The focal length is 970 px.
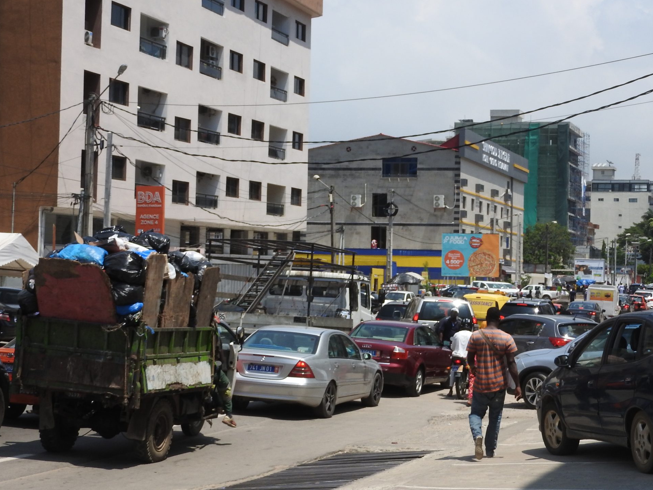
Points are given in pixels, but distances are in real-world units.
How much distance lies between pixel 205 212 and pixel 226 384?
3528cm

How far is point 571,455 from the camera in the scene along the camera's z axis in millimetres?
10867

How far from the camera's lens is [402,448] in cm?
1276

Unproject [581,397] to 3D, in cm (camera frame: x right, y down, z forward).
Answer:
(269, 161, 1018)

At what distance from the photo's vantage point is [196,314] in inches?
472

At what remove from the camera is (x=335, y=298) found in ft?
86.5

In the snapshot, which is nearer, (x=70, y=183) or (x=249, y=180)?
(x=70, y=183)

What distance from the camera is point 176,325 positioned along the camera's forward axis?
11.6 m

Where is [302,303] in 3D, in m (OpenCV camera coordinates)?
(-0.65, 1.63, 26.91)

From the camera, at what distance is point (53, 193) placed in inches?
1496

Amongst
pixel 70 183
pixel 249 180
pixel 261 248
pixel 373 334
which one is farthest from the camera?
pixel 249 180

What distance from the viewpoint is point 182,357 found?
11621 mm

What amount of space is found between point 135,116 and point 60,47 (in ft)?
17.6

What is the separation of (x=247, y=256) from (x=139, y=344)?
58.4ft

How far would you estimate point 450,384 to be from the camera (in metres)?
20.3

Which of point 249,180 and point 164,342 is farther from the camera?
point 249,180

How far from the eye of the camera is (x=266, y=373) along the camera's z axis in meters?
15.4

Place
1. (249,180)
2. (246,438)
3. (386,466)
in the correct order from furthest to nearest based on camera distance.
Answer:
(249,180) → (246,438) → (386,466)

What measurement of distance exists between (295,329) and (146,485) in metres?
6.51

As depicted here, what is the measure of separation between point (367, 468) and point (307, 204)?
53050 millimetres

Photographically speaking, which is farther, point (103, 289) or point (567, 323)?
point (567, 323)

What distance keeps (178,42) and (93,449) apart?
35117 mm

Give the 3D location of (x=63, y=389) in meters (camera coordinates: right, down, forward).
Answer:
(-2.93, 1.61, 10.93)
